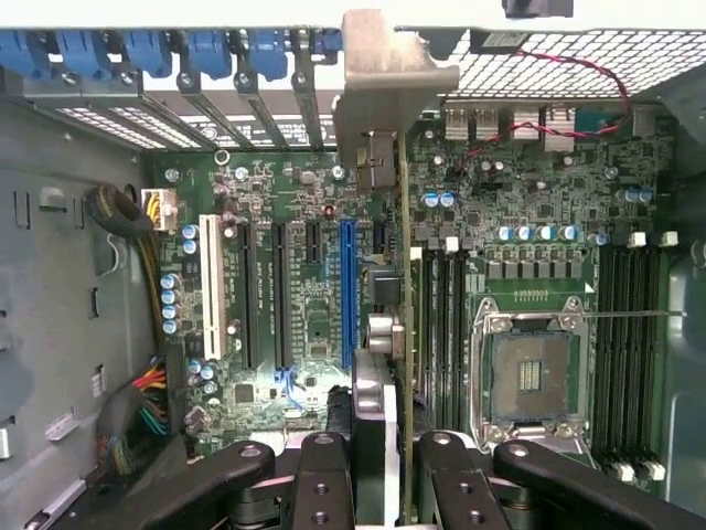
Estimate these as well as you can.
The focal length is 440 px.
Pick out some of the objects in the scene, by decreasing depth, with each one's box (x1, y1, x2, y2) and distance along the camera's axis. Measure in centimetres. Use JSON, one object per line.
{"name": "green computer motherboard", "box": [149, 119, 673, 465], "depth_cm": 27.4}
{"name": "black cable bundle", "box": [96, 382, 146, 476], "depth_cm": 21.1}
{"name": "black cable bundle", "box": [85, 183, 164, 348], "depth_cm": 20.0}

